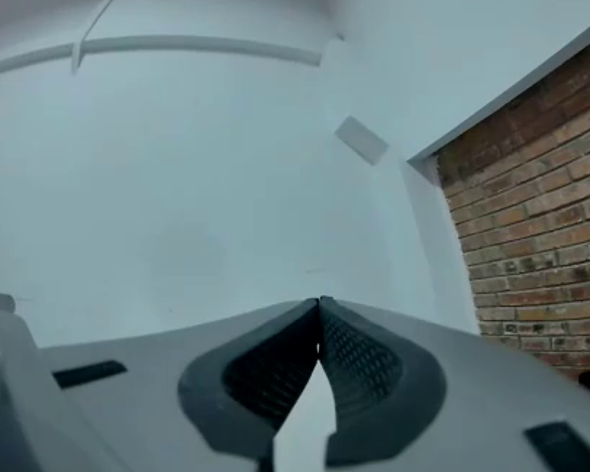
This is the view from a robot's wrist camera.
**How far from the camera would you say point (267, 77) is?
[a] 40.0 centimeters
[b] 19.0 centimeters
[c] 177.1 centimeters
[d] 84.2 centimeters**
[d]

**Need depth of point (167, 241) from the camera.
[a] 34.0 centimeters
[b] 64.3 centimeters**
[b]

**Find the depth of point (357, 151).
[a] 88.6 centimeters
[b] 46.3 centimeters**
[a]

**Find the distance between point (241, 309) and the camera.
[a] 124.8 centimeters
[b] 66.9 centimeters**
[b]

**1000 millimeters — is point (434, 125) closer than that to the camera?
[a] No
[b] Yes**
[b]

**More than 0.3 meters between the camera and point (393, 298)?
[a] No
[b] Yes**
[b]

